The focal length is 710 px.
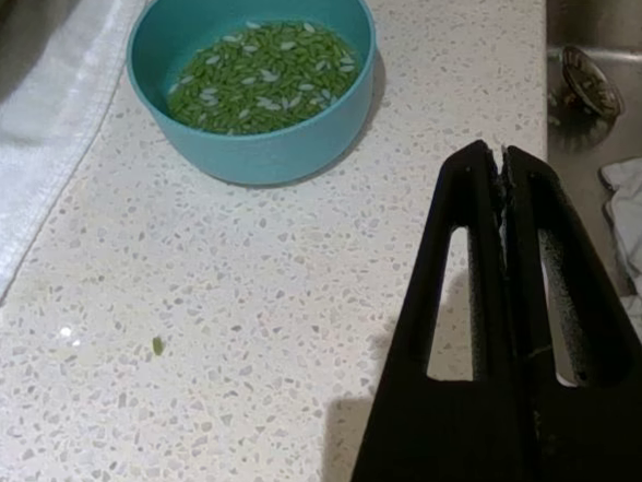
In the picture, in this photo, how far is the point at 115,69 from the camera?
0.401 metres

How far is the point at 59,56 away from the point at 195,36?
0.092 metres

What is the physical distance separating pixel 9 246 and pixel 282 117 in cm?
14.0

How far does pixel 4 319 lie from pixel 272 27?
0.621 ft

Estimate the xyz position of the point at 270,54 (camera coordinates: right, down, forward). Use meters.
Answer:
(-0.025, -0.098, 0.369)

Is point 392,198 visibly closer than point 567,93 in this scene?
Yes

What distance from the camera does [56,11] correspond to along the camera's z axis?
42.6 cm

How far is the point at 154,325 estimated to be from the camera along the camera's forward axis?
33.1cm

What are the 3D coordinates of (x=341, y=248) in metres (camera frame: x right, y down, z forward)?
(0.011, 0.003, 0.337)

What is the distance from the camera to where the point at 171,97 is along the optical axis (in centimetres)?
36.1

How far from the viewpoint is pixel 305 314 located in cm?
32.5

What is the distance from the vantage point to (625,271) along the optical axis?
0.534 meters

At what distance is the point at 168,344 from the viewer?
32.6cm

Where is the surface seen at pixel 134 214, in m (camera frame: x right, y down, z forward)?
(-0.088, -0.013, 0.356)

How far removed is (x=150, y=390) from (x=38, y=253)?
90mm

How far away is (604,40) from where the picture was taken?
1.971ft

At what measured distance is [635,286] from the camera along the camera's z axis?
1.718 ft

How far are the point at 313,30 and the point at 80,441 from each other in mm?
222

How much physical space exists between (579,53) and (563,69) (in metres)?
0.023

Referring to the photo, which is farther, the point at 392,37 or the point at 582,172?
the point at 582,172

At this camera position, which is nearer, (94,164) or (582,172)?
(94,164)
